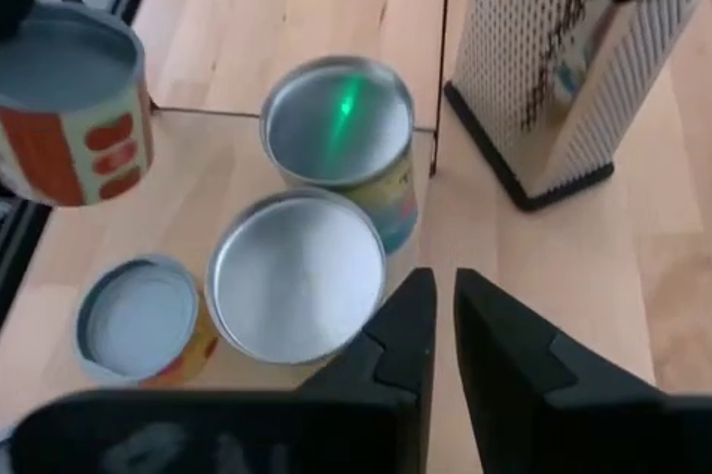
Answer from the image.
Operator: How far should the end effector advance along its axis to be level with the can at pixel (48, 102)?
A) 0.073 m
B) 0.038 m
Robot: A
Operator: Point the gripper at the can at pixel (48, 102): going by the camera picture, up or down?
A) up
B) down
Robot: A
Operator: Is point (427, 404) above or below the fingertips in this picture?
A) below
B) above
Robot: A
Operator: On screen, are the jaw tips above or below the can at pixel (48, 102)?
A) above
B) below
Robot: B
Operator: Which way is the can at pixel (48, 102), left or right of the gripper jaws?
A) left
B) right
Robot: A
